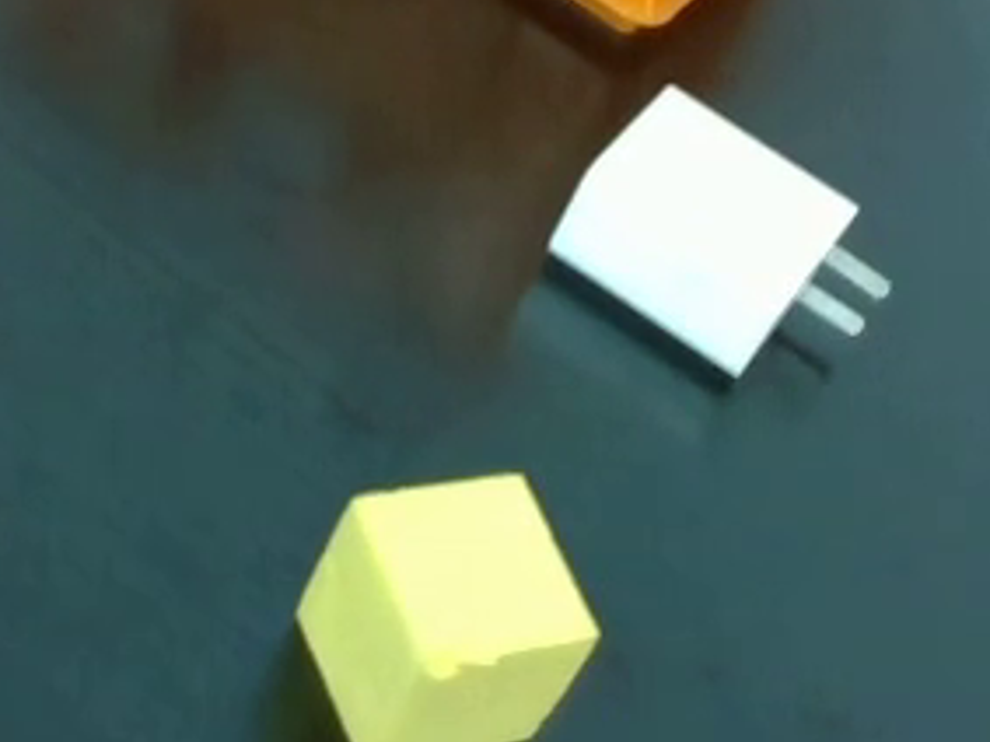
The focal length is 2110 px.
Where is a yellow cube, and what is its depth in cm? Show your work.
Location: (449, 628)
Opposite edges: (323, 671), (566, 563)
Size in pixels = √((566 - 323)² + (671 - 563)²) = 266 px
Actual size ≈ 4.8 cm
Distance from the camera = focal length × actual size / size in pixels = 2110 × 4.8 / 266 = 38.1 cm
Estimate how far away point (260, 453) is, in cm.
41.4
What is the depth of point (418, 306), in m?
0.455
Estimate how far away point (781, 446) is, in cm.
46.5
